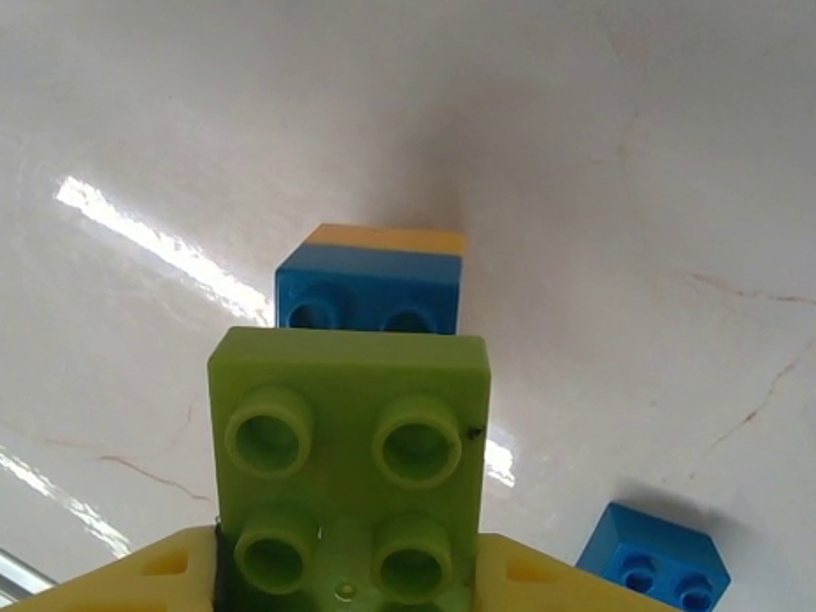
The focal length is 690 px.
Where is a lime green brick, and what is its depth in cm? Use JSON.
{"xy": [351, 434], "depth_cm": 7.6}
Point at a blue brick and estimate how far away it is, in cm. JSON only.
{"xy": [667, 562], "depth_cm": 18.7}
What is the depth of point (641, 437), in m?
0.195
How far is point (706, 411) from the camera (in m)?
0.189
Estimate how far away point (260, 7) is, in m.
0.175
